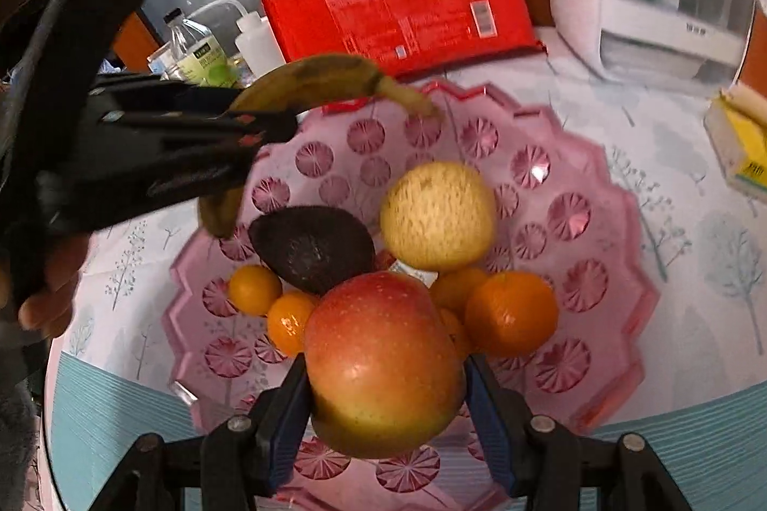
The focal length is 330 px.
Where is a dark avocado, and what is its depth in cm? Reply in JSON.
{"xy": [315, 246], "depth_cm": 18.0}
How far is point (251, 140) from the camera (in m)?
0.114
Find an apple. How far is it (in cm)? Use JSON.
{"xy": [387, 380], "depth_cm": 9.3}
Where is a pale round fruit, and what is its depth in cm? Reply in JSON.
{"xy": [437, 215], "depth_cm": 15.4}
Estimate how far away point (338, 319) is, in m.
0.105
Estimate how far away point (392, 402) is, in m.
0.092
